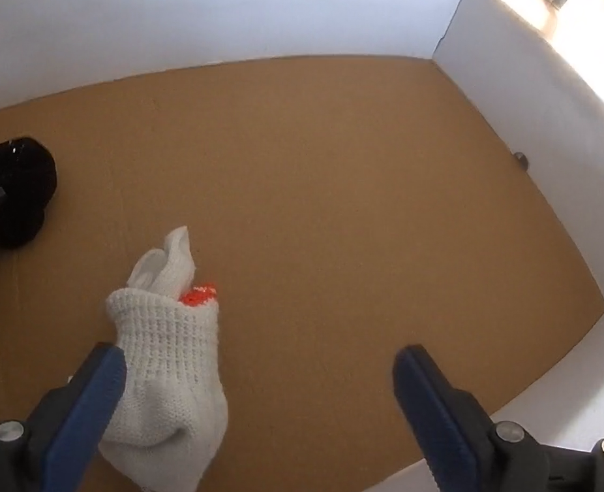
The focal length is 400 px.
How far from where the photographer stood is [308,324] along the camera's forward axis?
18.4 centimetres

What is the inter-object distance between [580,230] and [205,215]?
26.1 cm

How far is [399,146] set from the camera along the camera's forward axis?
0.26 metres

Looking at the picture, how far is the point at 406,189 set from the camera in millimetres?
240

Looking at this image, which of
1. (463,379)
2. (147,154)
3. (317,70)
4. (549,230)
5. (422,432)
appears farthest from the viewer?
(317,70)

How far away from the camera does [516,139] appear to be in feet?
0.91

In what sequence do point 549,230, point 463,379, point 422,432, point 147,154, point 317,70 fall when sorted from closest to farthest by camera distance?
1. point 422,432
2. point 463,379
3. point 147,154
4. point 549,230
5. point 317,70

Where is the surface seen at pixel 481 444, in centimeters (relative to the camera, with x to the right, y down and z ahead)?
(3.8, 4.1, 7.0)

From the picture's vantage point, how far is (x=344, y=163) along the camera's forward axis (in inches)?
9.40

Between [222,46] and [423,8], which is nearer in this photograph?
[222,46]

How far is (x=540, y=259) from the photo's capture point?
0.781 ft

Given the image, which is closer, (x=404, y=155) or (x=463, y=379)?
(x=463, y=379)

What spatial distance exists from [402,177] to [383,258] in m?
0.06

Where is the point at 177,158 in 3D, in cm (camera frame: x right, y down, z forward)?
(-6.9, -4.9, 21.5)

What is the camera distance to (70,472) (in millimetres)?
61

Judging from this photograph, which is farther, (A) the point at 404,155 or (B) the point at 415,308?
(A) the point at 404,155

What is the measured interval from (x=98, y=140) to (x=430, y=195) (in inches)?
8.10

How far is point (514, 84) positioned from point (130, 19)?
28.4cm

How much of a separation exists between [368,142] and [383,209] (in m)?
0.05

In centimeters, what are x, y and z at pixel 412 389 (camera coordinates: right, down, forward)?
(2.9, 3.6, 9.6)

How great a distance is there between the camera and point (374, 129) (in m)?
0.26

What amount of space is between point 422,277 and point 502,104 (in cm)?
17.7

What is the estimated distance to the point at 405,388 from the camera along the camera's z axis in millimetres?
100
